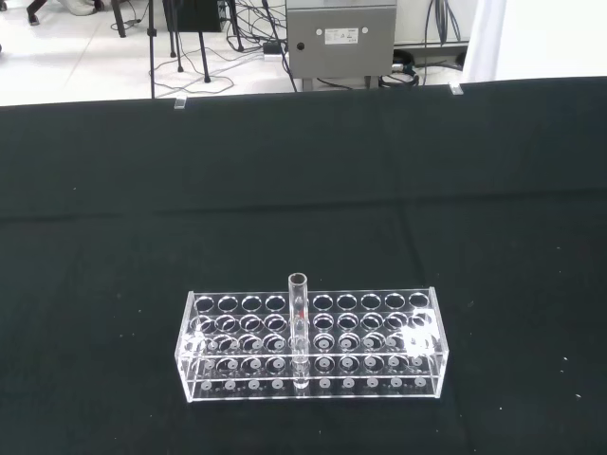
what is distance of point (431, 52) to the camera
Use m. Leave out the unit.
2.376
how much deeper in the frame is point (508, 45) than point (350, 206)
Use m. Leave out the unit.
0.824
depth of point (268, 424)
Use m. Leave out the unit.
0.556
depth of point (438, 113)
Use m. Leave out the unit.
0.998
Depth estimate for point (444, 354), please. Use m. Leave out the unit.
0.531
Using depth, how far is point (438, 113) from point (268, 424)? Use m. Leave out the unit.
0.643
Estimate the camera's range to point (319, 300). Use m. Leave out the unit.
0.599
